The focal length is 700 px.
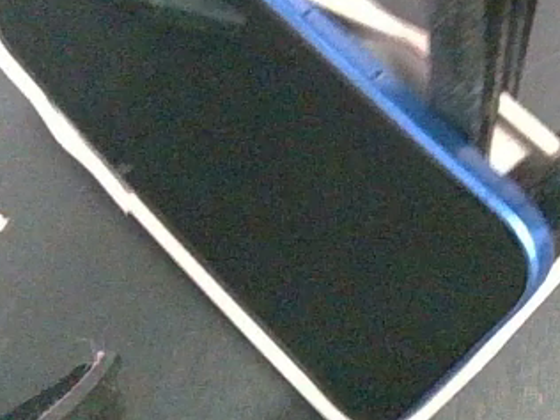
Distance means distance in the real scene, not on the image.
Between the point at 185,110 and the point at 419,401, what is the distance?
7.5cm

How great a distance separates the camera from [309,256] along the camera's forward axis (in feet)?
0.459

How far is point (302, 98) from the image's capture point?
4.91 inches

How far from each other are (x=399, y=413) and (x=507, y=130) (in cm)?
6.1

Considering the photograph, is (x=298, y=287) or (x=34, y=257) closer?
(x=298, y=287)

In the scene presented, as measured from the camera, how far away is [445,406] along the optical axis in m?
0.158

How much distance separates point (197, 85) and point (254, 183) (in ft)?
0.074

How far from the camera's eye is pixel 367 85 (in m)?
0.115

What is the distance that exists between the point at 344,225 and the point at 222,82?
0.037 metres

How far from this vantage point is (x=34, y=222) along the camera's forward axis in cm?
18.1

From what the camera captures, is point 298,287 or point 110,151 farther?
point 110,151

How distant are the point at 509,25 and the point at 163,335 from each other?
4.10 inches

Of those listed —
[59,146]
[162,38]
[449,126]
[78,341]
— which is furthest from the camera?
[59,146]

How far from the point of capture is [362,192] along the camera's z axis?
0.124 meters

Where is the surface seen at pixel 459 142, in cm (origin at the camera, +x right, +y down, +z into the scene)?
(3.0, -1.1, 11.2)

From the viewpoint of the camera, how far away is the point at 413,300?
12.6 centimetres

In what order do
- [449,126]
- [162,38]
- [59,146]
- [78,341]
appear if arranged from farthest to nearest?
[59,146] > [78,341] > [162,38] > [449,126]

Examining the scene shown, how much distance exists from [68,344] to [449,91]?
0.106 meters

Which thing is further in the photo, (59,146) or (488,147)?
(59,146)

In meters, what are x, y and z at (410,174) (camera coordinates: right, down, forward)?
(0.022, -0.006, 0.115)

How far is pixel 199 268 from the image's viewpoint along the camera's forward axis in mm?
164

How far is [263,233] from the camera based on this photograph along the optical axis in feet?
0.479

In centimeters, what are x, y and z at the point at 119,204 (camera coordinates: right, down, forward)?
(-4.0, -0.2, 18.4)
